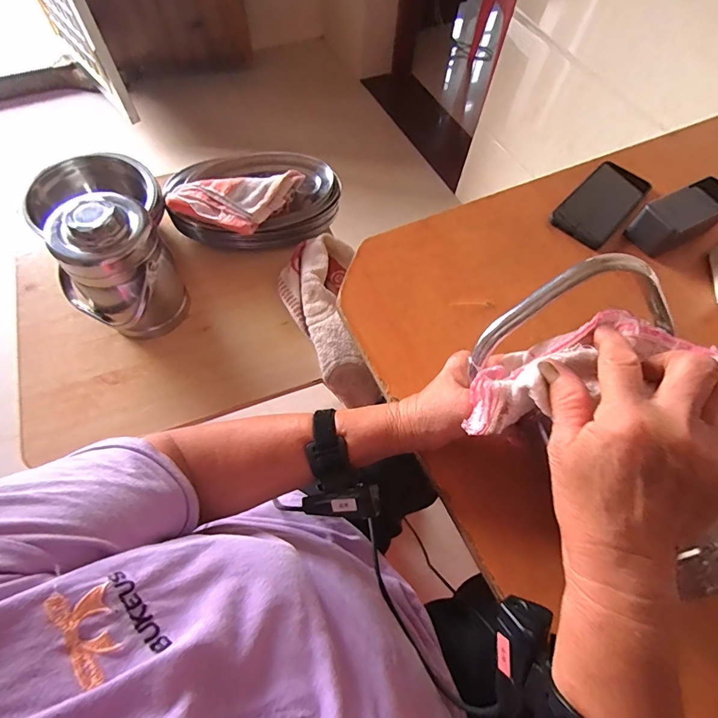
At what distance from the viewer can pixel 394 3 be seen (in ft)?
5.035

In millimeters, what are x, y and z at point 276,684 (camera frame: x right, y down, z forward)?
(-44, 173, 213)

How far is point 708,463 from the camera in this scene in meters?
0.215

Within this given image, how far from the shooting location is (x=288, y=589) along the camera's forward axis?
10.14 inches

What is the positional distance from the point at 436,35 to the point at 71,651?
2.413 meters

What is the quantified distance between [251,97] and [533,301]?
5.981 feet

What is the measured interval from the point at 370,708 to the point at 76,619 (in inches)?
6.89

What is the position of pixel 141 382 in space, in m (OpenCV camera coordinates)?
(-0.353, 0.038, 0.649)

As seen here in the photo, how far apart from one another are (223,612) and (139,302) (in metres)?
0.499

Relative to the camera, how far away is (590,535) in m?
0.227

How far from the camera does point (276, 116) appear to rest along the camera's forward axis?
5.658ft

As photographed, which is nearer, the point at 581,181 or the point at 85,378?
the point at 581,181

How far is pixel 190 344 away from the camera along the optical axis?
689 mm

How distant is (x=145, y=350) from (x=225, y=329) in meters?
0.133

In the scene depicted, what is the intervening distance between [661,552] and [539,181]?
20.09 inches

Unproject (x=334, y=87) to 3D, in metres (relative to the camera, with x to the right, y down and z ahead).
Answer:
(-0.102, -1.139, 1.681)

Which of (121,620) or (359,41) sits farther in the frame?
(359,41)

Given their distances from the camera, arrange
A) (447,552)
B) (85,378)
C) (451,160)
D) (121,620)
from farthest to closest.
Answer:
1. (451,160)
2. (447,552)
3. (85,378)
4. (121,620)

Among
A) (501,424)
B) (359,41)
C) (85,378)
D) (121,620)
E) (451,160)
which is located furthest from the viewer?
(451,160)

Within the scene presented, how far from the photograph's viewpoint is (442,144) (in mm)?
1844

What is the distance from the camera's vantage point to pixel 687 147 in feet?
2.033

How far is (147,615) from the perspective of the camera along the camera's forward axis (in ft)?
0.658

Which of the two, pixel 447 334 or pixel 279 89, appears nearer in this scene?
pixel 447 334
